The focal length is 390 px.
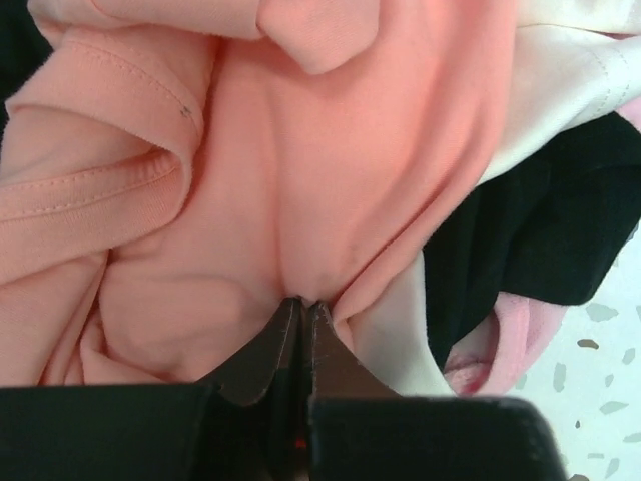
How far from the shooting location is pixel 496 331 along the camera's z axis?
0.466ft

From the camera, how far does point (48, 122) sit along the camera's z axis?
0.364 feet

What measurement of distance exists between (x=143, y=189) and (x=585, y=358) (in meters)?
0.275

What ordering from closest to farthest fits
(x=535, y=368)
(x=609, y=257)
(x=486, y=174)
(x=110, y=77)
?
(x=110, y=77) → (x=486, y=174) → (x=609, y=257) → (x=535, y=368)

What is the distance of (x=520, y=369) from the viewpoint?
14.3cm

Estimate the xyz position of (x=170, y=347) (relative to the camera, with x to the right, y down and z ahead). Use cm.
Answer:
(-5.6, 3.7, 13.9)

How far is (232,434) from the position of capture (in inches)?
1.76

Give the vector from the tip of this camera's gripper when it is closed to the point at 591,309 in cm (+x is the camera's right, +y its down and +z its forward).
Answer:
(17.8, 1.8, 10.0)

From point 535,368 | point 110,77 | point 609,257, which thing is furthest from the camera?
point 535,368

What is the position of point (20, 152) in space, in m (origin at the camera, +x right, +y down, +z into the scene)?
(-0.090, -0.027, 0.113)

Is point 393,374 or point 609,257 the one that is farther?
point 609,257

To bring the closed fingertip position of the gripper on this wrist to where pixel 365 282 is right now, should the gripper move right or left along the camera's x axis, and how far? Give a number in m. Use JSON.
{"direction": "right", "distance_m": 0.021}

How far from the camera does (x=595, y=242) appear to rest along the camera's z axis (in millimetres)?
146

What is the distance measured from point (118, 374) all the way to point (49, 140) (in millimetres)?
79

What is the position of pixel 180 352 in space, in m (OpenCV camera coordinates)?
(-0.052, 0.039, 0.139)

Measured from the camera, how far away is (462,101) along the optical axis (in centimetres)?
12.3

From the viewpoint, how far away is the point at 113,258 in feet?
0.458

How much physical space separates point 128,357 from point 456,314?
0.116 m

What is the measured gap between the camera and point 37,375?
124 millimetres

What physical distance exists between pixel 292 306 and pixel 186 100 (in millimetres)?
73

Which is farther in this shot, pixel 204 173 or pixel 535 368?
pixel 535 368

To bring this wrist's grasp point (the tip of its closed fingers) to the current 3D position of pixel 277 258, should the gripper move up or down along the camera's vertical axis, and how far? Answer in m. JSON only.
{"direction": "up", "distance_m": 0.019}

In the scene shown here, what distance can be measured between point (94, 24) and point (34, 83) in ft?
0.079

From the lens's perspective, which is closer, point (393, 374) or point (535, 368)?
point (393, 374)

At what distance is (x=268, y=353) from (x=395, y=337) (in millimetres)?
50

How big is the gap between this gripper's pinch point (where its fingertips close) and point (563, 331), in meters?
0.192

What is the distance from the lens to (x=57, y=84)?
0.346 ft
